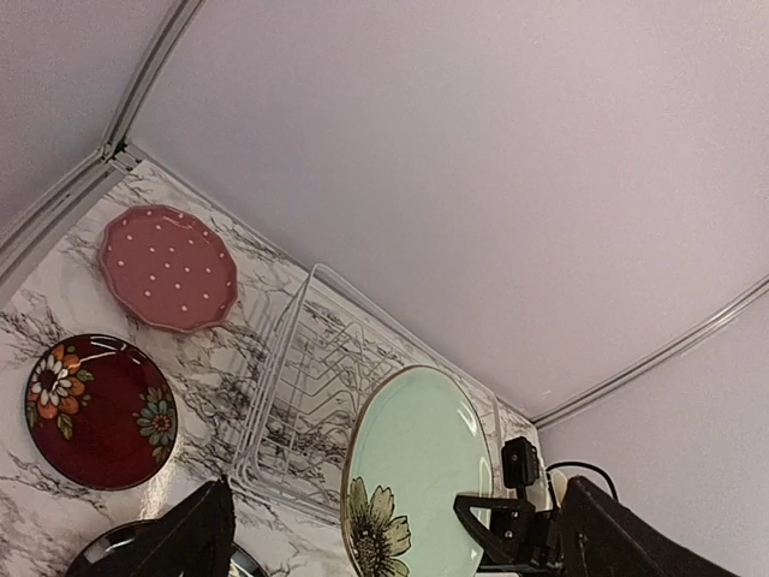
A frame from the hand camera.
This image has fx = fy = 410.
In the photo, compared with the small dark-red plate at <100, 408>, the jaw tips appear lower.
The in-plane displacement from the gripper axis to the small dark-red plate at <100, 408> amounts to 28.7 cm left and 14.4 cm down.
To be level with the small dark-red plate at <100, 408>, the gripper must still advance 17.8 cm.
